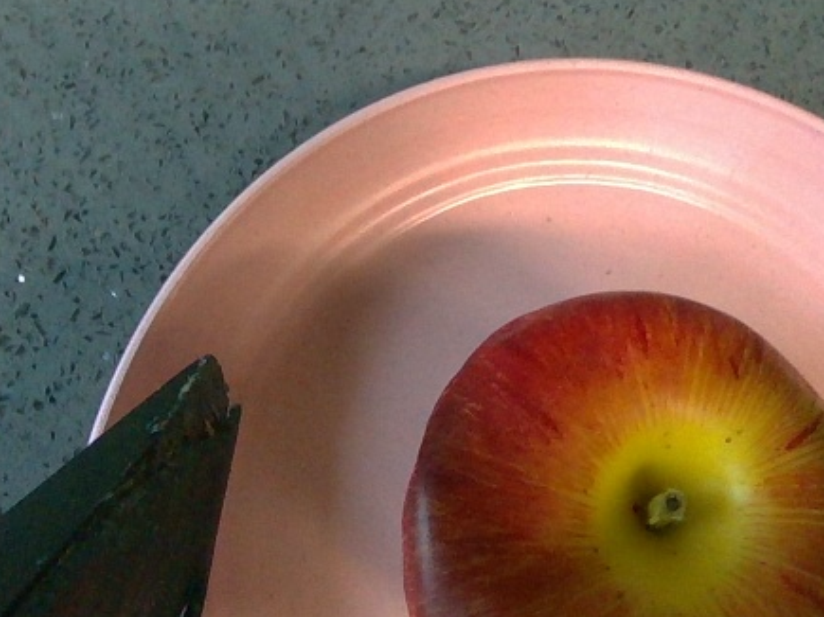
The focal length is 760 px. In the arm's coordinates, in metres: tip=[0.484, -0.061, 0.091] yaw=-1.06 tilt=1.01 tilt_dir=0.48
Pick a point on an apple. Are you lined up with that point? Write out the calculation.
Apple: at (635, 479)
Where the gripper would land if lowered straight down: (523, 378)
Offset right in the picture ≈ 0.015 m
Offset up in the picture ≈ -0.013 m
Picture right, in the arm's axes = (cos(yaw), sin(yaw)) = (cos(-1.06), sin(-1.06)) = (0.489, -0.872)
Picture up, in the arm's axes = (-sin(yaw), cos(yaw)) = (0.872, 0.489)
Move = offset right · picture right + offset up · picture up = 0.015 · (0.489, -0.872) + (-0.013) · (0.872, 0.489) = (-0.004, -0.019) m
New position = tip + move = (0.484, -0.061) + (-0.004, -0.019) = (0.480, -0.080) m
Distance to move = √((-0.004)² + (-0.019)²) = 0.019 m
Lined up (within 0.02 m)? 0.019 < 0.02, so yes
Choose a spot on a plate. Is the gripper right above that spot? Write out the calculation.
Plate: at (487, 195)
Where the gripper would land if lowered straight down: (523, 378)
Offset right in the picture ≈ 0.001 m
Offset up in the picture ≈ 0.060 m
Picture right, in the arm's axes = (cos(yaw), sin(yaw)) = (cos(-1.06), sin(-1.06)) = (0.489, -0.872)
Picture up, in the arm's axes = (-sin(yaw), cos(yaw)) = (0.872, 0.489)
Move = offset right · picture right + offset up · picture up = 0.001 · (0.489, -0.872) + 0.060 · (0.872, 0.489) = (0.053, 0.028) m
New position = tip + move = (0.484, -0.061) + (0.053, 0.028) = (0.537, -0.033) m
Distance to move = √(0.053² + 0.028²) = 0.060 m
Lined up (within 0.02 m)? 0.060 ≥ 0.02, so no
